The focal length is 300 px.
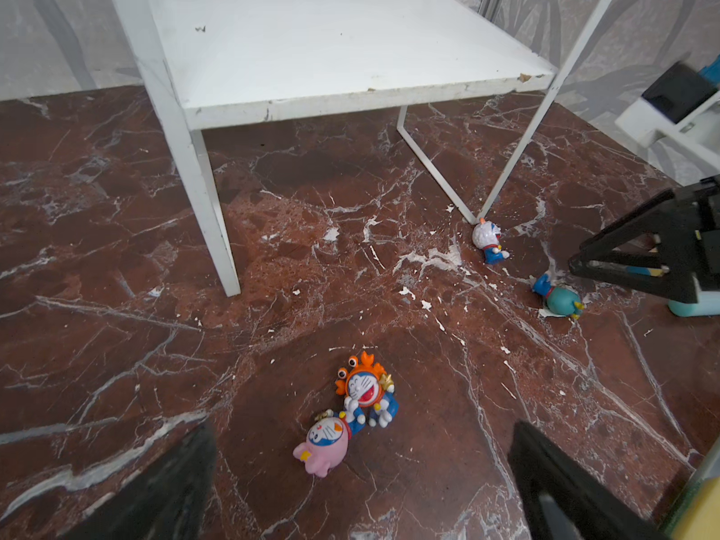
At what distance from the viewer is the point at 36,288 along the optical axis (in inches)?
10.35

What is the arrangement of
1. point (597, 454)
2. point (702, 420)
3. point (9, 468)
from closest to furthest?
point (9, 468) < point (597, 454) < point (702, 420)

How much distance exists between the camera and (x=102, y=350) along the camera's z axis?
0.242 m

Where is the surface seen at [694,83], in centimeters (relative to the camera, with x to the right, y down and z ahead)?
(21.8, -11.4, 19.5)

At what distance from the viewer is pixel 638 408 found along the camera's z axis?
10.54 inches

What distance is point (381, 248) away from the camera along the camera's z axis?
0.334m

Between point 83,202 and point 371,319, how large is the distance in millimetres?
323

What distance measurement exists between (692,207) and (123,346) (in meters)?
0.423

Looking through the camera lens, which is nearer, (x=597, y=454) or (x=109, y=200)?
(x=597, y=454)

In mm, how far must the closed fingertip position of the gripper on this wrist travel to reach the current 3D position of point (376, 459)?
152

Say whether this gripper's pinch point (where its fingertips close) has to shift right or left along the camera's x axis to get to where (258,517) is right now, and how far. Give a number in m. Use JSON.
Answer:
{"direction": "left", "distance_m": 0.066}

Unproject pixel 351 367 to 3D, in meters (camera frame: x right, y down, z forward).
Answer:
(-0.007, 0.077, 0.257)

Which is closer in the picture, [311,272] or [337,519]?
[337,519]

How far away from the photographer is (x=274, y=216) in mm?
341

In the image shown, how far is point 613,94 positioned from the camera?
0.581 meters

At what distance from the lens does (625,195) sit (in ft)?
1.475

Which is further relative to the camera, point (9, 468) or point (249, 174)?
point (249, 174)

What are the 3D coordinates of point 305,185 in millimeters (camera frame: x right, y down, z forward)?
(-68, -98, 376)

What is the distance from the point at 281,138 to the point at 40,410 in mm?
354

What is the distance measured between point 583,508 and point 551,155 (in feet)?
1.786

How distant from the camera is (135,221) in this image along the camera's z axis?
0.315 metres

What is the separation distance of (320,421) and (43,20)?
583 mm

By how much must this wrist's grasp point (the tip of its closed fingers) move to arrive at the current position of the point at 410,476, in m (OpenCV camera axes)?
(0.037, 0.089, 0.125)

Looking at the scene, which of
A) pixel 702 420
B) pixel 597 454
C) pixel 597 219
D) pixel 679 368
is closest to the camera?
pixel 597 454

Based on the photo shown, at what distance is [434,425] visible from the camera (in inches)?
9.47

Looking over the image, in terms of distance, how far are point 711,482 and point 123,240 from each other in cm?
52.7

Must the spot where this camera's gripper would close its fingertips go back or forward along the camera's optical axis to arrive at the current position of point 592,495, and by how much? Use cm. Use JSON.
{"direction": "back", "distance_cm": 3.0}
